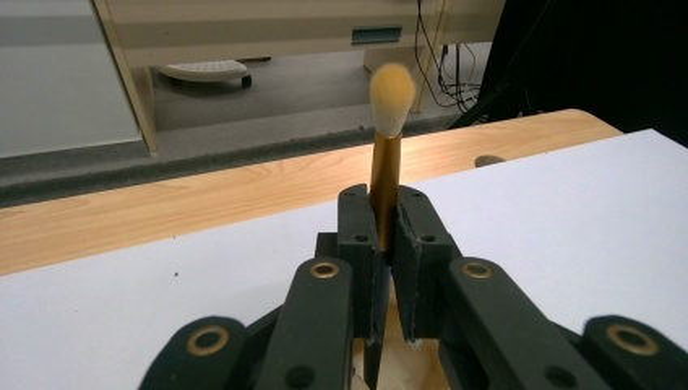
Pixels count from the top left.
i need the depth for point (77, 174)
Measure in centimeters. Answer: About 117.8 cm from the camera.
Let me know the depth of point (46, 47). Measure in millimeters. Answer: Maybe 972 mm.
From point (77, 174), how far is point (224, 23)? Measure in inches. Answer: roughly 27.9 in
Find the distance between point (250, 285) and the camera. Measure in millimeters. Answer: 250 mm or so.
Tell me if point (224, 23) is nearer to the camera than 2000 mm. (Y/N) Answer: Y
